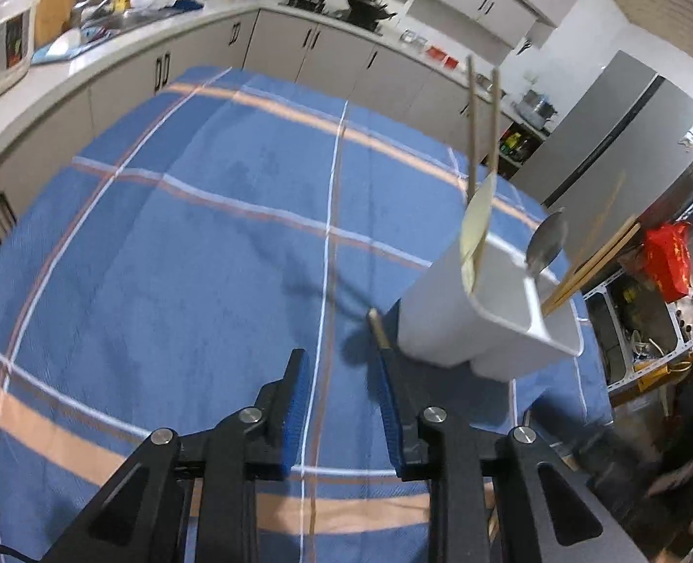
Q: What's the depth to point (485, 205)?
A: Roughly 16.2 cm from the viewpoint.
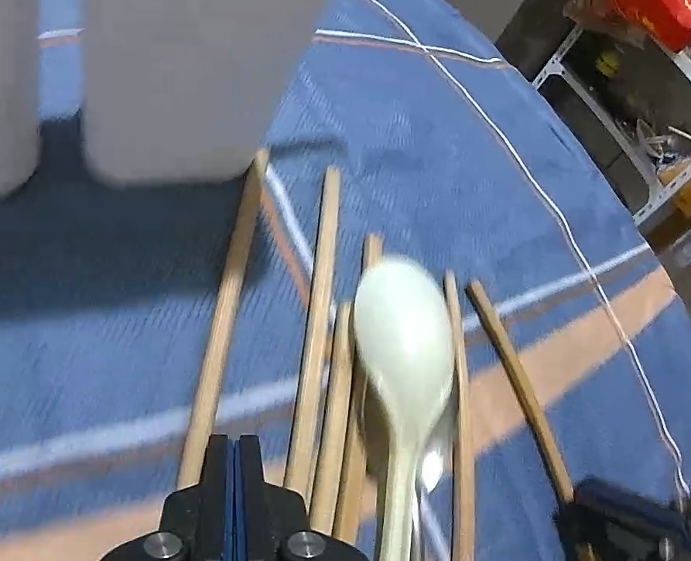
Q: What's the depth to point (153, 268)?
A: Roughly 14.5 cm from the viewpoint.
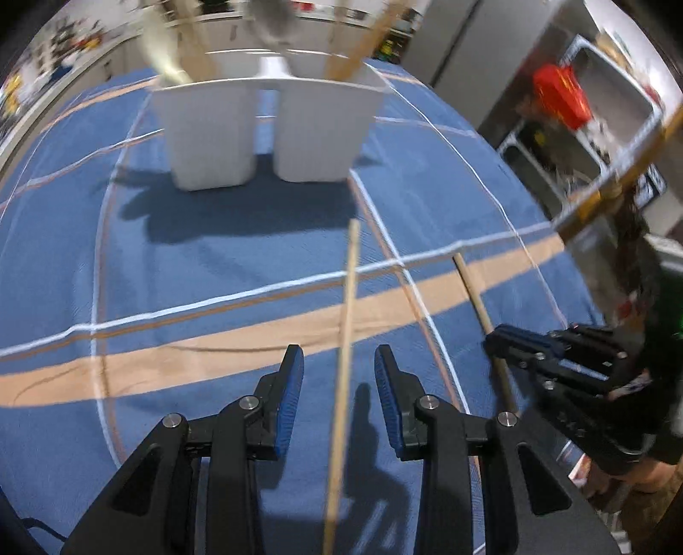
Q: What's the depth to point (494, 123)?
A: Roughly 109.2 cm from the viewpoint.
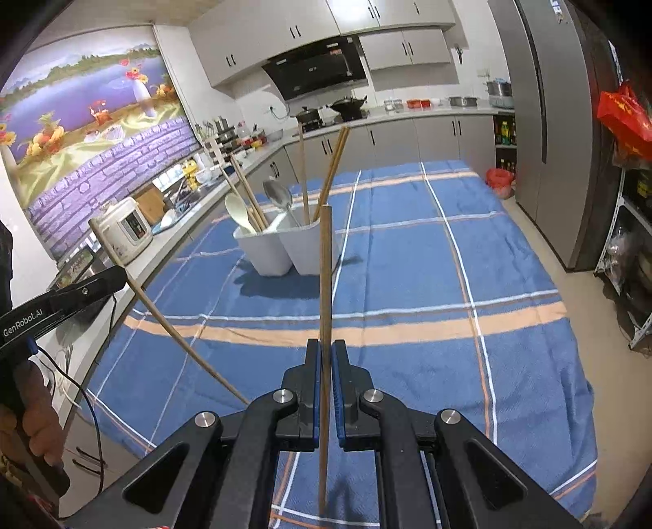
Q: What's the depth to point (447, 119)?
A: Roughly 160.5 cm from the viewpoint.
